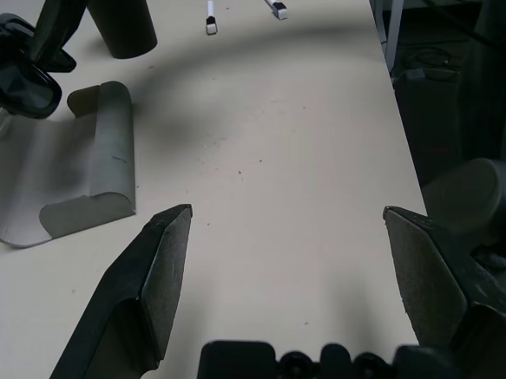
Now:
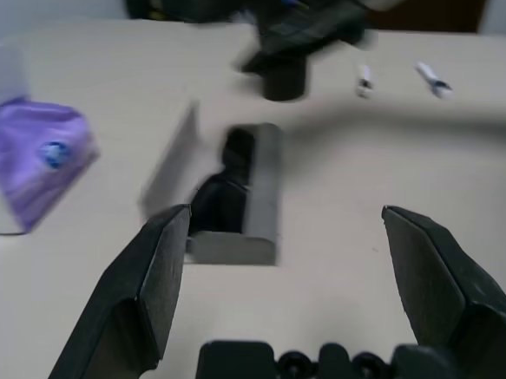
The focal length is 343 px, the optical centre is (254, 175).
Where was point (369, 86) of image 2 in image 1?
[214, 21]
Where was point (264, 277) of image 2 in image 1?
[125, 229]
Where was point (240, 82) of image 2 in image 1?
[84, 48]
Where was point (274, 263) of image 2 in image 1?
[133, 213]
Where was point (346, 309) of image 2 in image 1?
[204, 231]
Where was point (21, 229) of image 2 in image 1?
out of view
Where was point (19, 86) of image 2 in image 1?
out of view
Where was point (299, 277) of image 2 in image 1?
hidden
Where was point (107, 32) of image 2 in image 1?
out of view
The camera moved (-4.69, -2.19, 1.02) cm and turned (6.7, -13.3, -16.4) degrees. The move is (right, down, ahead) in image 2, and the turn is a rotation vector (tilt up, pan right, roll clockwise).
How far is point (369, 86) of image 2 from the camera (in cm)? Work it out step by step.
In image 1: (214, 21)
Lens distortion: small
With the camera's turn undone = (214, 21) rotated by (-6.7, 13.3, 16.4) degrees = (331, 71)
Parallax in x = 331 - 369 = -38 px
Pixels from centre = 331 - 254 = 77 px
Depth = (focal length × move right - pixels from centre × move ahead) / parallax = (343 × (-4.69) - 77 × 1.02) / (-38) = (-1608.67 - 78.54) / (-38) = -1687.21 / (-38) = 44.4 cm
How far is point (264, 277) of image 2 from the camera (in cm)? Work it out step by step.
In image 1: (125, 229)
Lens distortion: small
With the camera's turn undone = (125, 229) rotated by (-6.7, 13.3, 16.4) degrees = (193, 240)
Parallax in x = 193 - 264 = -71 px
Pixels from centre = 193 - 254 = -61 px
Depth = (focal length × move right - pixels from centre × move ahead) / parallax = (343 × (-4.69) - (-61) × 1.02) / (-71) = (-1608.67 - (-62.22)) / (-71) = -1546.45 / (-71) = 21.8 cm
